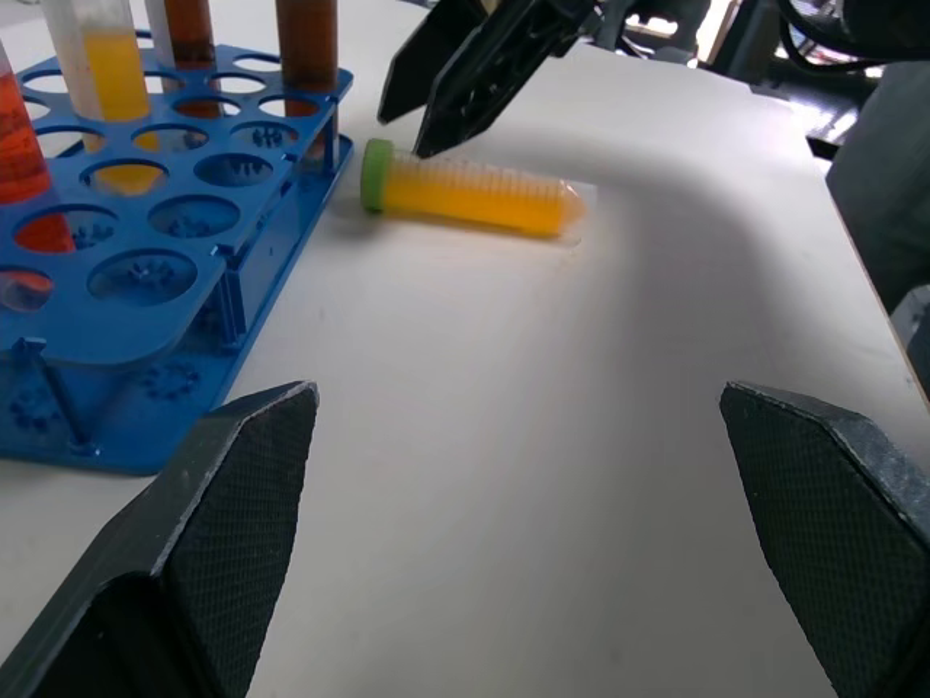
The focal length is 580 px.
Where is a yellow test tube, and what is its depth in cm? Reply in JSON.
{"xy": [520, 202], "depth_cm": 28.7}
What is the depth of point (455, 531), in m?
0.165
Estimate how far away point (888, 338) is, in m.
0.279
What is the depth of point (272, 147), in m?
0.249
